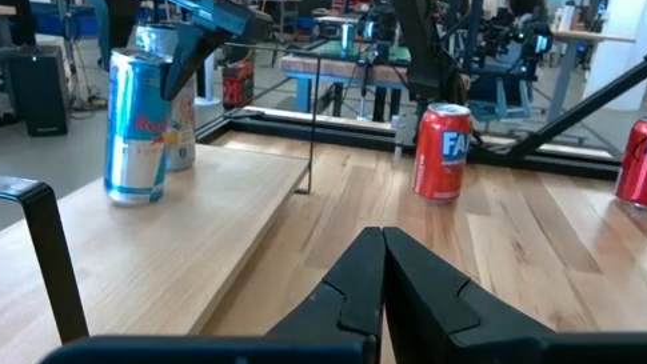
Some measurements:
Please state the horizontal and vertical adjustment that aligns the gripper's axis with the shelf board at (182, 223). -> It's 6.2 in left and 4.7 in down.
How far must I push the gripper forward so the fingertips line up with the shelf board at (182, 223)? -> 9.9 in or so.
